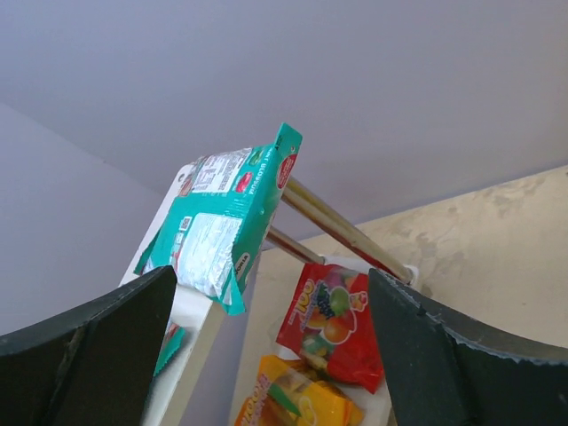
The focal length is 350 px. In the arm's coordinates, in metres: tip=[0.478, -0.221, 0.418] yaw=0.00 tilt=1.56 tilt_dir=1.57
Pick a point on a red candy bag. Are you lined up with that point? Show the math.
Red candy bag: at (328, 330)
Spot straight below the gripper: (515, 417)
Error right in the picture: about -0.158 m
Error up in the picture: about 0.108 m
Picture right, in the arm's axes = (cos(yaw), sin(yaw)) = (cos(0.00), sin(0.00)) = (1.000, 0.000)
Picture up, in the arm's axes = (-sin(yaw), cos(yaw)) = (0.000, 1.000)
Move = error right * picture right + error up * picture up = -0.158 * (1.000, 0.000) + 0.108 * (0.000, 1.000) = (-0.158, 0.108) m
Target = tip + move = (0.478, -0.221) + (-0.158, 0.108) = (0.320, -0.113) m
Length of the move = sqrt((-0.158)^2 + 0.108^2) = 0.191 m
Lined up (within 0.02 m)? 0.191 >= 0.02, so no
